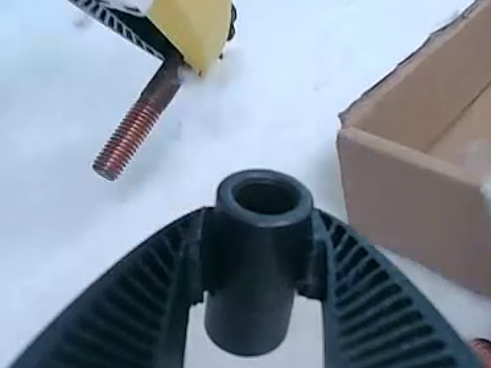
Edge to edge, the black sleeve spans 0.022 m.
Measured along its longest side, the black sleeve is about 0.041 m.
